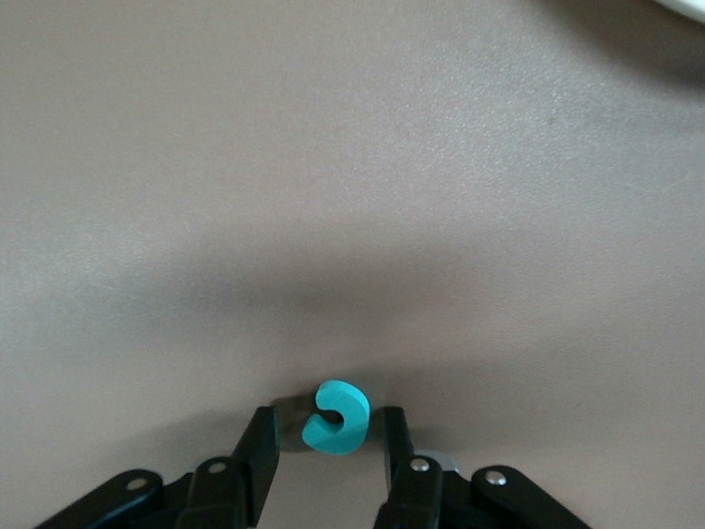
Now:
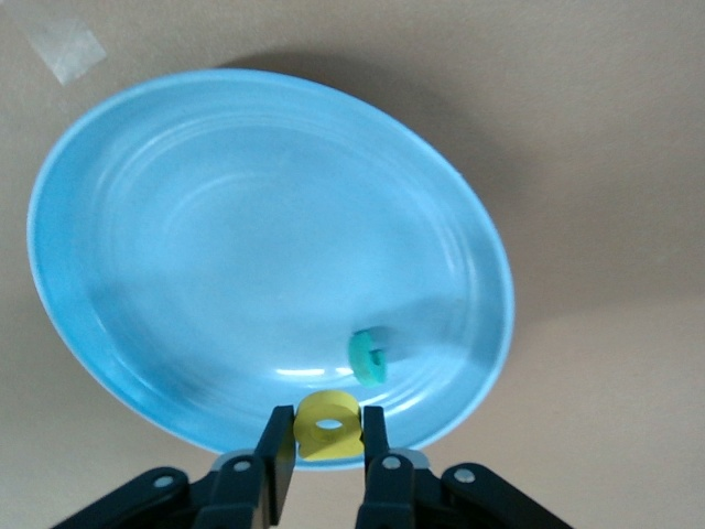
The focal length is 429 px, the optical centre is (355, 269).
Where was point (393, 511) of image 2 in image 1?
on the gripper
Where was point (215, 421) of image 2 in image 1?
out of view
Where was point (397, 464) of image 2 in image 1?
on the gripper
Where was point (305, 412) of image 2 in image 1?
moved
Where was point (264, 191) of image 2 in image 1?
out of view
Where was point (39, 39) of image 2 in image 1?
out of view
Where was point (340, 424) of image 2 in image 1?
moved
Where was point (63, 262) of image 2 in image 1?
out of view
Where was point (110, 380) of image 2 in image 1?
out of view
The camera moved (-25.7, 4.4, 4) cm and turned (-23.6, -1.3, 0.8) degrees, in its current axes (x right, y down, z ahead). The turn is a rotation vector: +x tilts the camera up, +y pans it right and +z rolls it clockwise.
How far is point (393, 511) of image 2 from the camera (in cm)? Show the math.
Match in image 1: it moves with the camera, so can't triangulate
Depth by eye ≈ 8.9 cm
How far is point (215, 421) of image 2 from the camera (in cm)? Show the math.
Match in image 1: out of view, so can't triangulate
Depth by eye ≈ 22.9 cm
